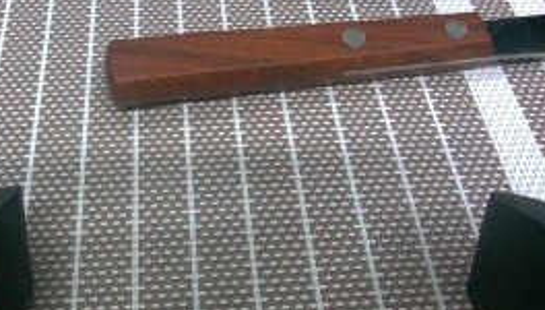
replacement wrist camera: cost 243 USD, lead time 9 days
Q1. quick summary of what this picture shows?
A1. A utensil with a riveted wooden handle lies on a brown and white woven mat, with two black gripper fingers at the lower edges.

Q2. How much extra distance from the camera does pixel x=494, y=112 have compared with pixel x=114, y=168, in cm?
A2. about 2.1 centimetres

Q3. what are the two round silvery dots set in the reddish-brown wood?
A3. metal rivets

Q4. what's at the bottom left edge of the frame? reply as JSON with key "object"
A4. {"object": "gripper finger"}

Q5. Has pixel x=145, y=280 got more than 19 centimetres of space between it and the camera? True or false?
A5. false

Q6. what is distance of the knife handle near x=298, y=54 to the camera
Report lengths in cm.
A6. about 11.5 centimetres

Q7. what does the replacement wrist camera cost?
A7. The replacement wrist camera costs 243 USD.

